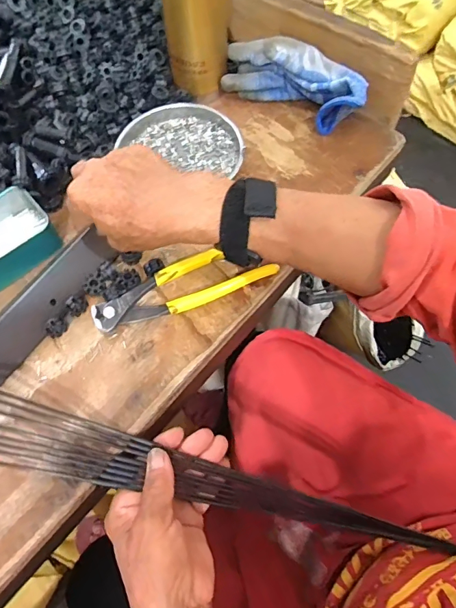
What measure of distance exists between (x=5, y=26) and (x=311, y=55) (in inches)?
12.98

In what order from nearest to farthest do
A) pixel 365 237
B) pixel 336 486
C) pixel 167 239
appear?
1. pixel 365 237
2. pixel 167 239
3. pixel 336 486

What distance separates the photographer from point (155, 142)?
0.461m

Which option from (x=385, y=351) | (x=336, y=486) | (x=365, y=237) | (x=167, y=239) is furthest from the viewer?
(x=385, y=351)

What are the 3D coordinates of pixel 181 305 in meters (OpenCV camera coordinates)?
(-0.040, 0.001, 0.368)

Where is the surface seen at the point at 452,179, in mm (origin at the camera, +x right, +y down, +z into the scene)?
(851, -473, 1594)

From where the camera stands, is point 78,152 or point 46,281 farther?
point 78,152

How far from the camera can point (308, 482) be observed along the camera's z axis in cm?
49.9

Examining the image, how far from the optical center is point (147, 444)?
330 millimetres

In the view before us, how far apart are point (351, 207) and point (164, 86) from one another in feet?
0.989

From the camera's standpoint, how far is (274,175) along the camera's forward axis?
1.443 feet

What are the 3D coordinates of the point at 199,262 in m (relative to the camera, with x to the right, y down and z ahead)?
(-0.026, -0.037, 0.379)

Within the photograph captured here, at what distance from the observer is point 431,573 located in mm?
367

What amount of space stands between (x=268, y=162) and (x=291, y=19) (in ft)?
0.505

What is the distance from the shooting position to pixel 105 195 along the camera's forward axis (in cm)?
30.1

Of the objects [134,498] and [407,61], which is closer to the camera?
[134,498]

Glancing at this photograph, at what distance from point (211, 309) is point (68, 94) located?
0.286 meters

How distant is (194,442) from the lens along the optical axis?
0.338 m

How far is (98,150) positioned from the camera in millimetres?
450

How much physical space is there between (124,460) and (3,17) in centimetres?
48.2

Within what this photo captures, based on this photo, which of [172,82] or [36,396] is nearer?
[36,396]

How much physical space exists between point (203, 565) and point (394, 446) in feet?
0.789

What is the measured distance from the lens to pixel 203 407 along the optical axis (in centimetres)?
88.5
